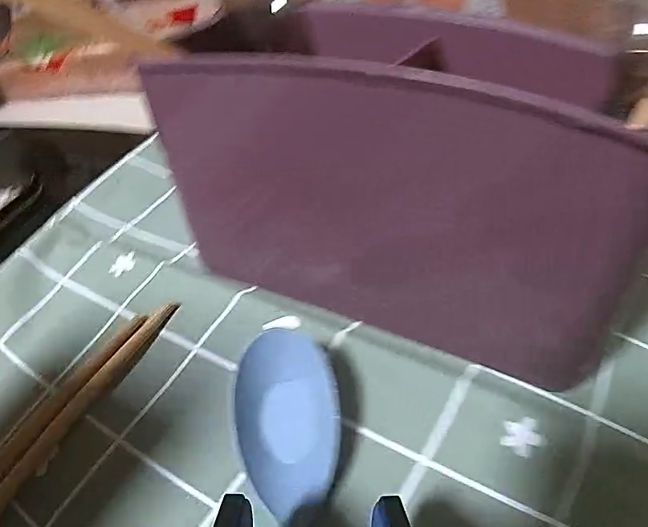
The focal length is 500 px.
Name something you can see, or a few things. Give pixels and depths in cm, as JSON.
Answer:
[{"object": "blue spoon", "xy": [287, 427], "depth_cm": 15.1}, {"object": "purple holder", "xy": [395, 198], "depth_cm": 14.9}]

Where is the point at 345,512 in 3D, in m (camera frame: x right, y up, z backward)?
(0.007, -0.076, -0.138)

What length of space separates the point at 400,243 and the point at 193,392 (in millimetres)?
94

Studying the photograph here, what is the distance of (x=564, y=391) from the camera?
164 millimetres

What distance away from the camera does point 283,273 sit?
0.199m

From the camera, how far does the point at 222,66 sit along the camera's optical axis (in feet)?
0.476

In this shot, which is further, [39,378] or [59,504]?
[39,378]

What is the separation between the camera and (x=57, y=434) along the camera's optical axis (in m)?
0.164

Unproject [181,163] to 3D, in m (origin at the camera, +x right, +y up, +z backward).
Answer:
(-0.055, 0.041, -0.187)

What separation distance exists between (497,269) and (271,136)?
81 mm

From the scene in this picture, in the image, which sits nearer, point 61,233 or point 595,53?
point 595,53

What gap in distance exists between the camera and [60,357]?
198 millimetres

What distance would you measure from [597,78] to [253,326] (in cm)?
16.8

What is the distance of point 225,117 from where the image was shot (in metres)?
0.160

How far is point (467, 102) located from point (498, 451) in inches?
4.29

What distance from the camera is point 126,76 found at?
44.6 centimetres

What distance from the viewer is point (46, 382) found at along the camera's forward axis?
0.616 feet

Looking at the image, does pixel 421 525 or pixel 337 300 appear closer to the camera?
pixel 421 525
